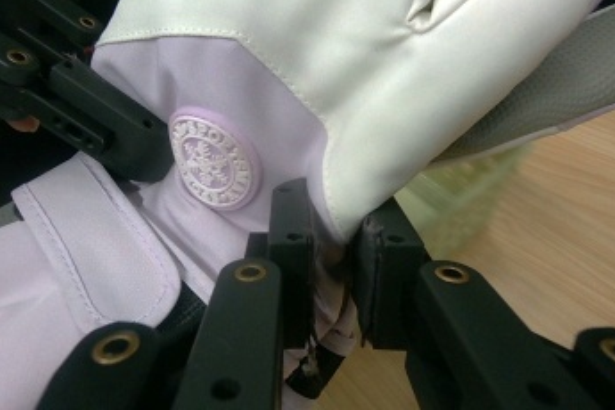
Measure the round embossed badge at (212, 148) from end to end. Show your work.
Real size ≈ 2.5 cm
Edge pixels: (200, 111), (232, 208)
Apparent size = √((232 − 200)² + (208 − 111)²) = 102 px
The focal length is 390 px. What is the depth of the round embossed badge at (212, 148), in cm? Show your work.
Depth = focal length × real size / apparent size = 390 × 2.5 / 102 = 9.6 cm
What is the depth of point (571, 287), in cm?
24.7
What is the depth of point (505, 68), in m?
0.069
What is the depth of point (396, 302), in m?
0.076
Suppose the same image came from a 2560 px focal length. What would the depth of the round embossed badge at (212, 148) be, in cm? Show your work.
Depth = focal length × real size / apparent size = 2560 × 2.5 / 102 = 62.7 cm
